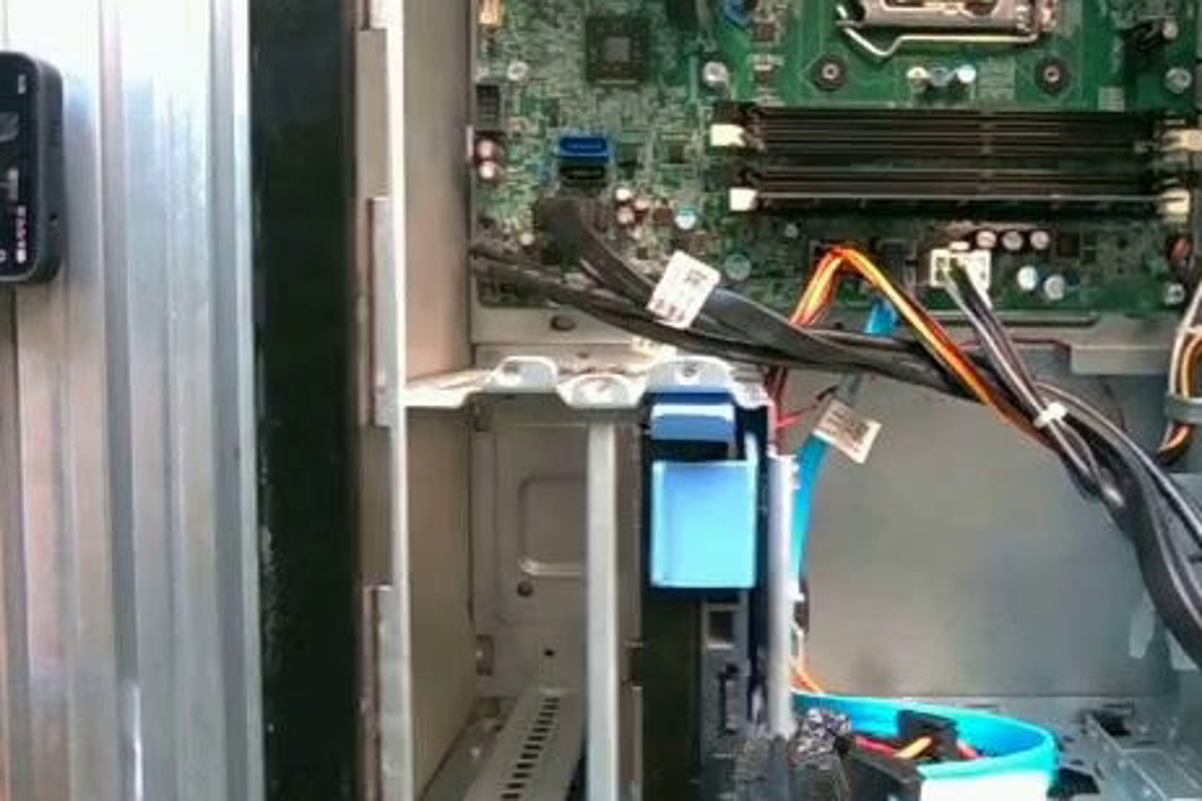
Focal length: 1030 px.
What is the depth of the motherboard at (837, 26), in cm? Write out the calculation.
Actual size ≈ 24.2 cm
Edges: (478, 24), (1198, 29)
Size in pixels = sqrt((1198 - 478)^2 + (29 - 24)^2) = 720 px
Depth = focal length * actual size / size in pixels = 1030 * 24.2 / 720 = 34.6 cm
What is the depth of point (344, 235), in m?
0.190
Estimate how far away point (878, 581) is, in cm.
37.6
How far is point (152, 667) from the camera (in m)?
0.374
